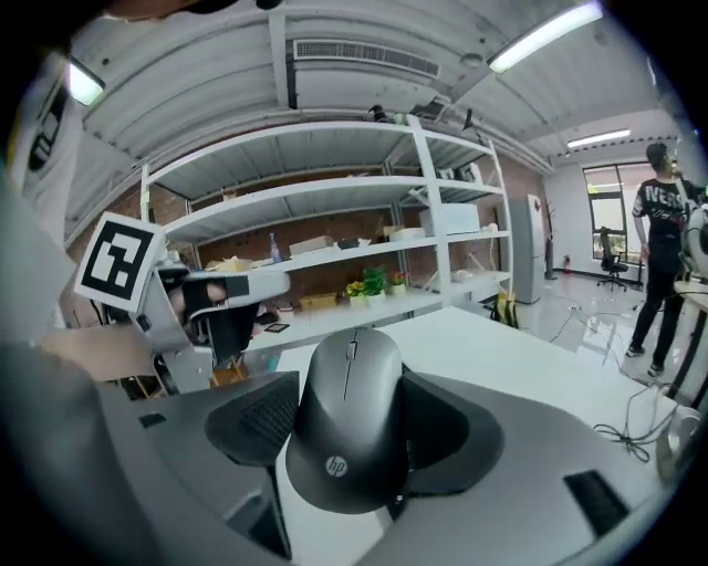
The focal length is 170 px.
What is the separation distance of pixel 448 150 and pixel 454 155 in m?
0.151

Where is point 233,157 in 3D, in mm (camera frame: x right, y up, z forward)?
(-814, 918, 847)

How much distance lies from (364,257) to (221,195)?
1524 millimetres

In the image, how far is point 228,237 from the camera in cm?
132.5

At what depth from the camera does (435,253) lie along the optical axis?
6.126 ft

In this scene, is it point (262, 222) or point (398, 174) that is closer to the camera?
point (262, 222)

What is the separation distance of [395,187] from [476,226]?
858 millimetres

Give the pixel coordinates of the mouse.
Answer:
(349, 426)

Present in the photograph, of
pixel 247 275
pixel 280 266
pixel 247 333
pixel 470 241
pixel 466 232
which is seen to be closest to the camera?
pixel 247 275

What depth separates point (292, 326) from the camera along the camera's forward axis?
43.17 inches

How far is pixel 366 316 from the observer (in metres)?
1.063

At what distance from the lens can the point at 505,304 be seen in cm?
123.0

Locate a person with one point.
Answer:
(664,254)

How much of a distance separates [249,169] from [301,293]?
1.190 meters

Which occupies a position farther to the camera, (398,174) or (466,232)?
(398,174)

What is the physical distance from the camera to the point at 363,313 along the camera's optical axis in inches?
43.63

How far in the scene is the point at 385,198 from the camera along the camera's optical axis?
1320 millimetres

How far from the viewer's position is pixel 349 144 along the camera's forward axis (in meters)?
1.047

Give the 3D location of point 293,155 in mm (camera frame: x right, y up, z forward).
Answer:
(-440, 1030, 1052)
